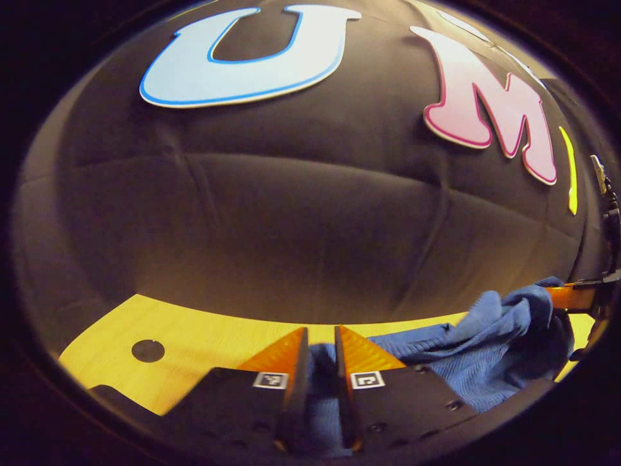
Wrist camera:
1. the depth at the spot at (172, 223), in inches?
roughly 8.2 inches
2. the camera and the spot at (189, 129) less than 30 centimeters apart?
yes
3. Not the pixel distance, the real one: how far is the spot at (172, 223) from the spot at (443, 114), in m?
roughly 0.330 meters
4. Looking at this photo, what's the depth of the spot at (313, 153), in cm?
roughly 17.7 centimeters
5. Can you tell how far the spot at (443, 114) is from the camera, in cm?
roughly 14.4 centimeters
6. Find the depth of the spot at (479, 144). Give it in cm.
roughly 14.9 centimeters
